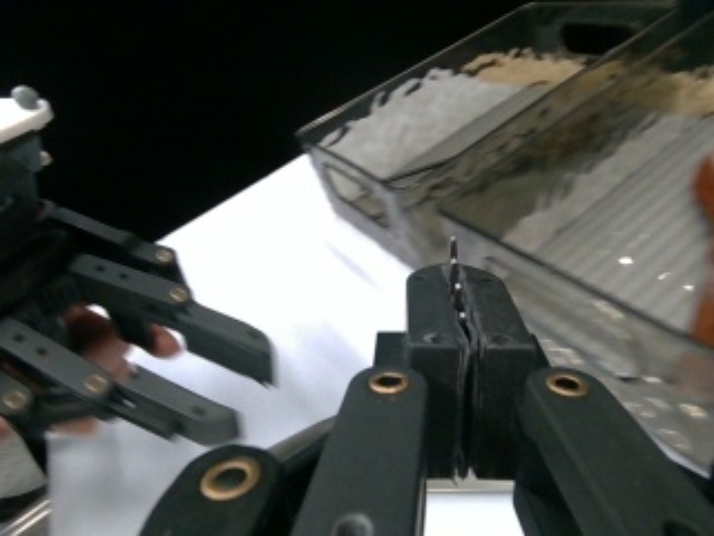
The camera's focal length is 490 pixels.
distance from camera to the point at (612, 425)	2.3 in
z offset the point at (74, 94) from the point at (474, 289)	24.4 in
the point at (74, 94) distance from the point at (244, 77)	9.4 in
